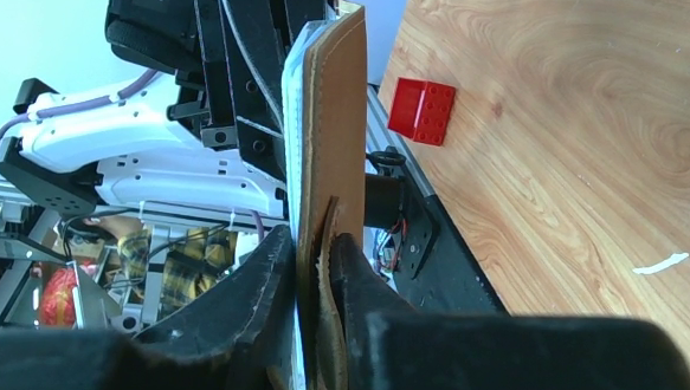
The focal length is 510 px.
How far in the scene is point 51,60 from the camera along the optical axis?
738 mm

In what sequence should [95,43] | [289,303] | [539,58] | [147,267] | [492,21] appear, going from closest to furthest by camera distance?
[289,303] → [539,58] → [492,21] → [95,43] → [147,267]

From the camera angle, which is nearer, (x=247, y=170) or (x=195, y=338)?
(x=195, y=338)

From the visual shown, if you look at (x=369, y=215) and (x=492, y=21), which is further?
(x=369, y=215)

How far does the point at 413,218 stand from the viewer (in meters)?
0.561

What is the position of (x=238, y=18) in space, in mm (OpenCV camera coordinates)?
(-47, -78, 220)

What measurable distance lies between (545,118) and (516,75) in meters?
0.061

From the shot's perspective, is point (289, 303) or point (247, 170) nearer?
point (289, 303)

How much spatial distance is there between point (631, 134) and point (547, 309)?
0.126 metres

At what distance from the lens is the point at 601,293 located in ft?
0.991

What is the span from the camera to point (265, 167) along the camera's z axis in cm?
24.5

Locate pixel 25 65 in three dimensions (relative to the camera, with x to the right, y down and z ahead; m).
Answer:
(-0.479, -0.194, 0.738)

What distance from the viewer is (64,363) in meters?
0.033

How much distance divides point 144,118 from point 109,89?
0.184 feet

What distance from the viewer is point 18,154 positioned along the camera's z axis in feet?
1.481

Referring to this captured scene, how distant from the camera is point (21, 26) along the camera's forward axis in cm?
70.9

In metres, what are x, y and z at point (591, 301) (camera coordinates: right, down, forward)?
(0.148, 0.064, 0.309)

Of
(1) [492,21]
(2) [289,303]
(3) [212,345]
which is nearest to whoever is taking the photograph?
(3) [212,345]

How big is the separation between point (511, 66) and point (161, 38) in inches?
11.21

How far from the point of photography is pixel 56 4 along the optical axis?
699mm

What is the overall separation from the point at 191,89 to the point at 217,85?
129mm

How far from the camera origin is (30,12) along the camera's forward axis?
2.296ft

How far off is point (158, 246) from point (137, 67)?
329 mm
